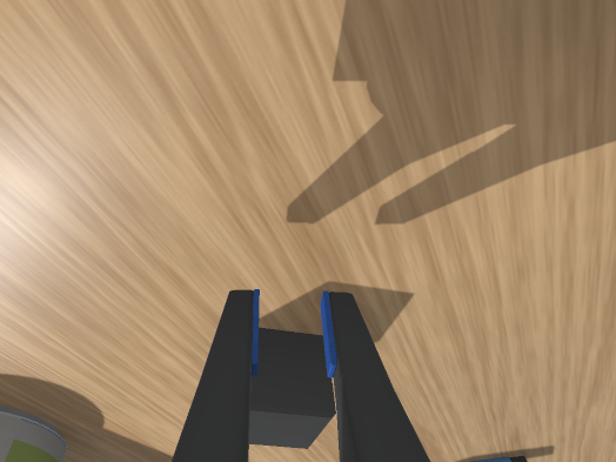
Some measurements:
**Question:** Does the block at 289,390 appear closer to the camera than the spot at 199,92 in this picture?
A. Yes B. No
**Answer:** B

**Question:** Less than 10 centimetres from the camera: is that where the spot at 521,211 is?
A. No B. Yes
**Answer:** A

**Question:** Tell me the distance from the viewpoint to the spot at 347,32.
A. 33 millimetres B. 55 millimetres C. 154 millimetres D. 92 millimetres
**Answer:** D

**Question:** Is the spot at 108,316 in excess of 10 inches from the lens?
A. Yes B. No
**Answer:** B

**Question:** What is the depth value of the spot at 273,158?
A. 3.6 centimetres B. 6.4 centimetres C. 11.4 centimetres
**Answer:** C

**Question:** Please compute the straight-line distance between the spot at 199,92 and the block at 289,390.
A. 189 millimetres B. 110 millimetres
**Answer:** B

